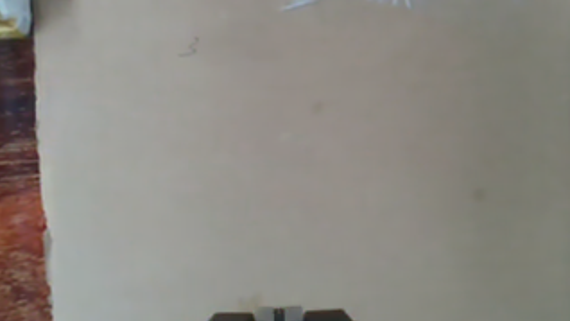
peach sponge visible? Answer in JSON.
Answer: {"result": false}
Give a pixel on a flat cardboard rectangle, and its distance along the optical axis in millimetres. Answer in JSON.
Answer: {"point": [325, 90], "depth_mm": 403}
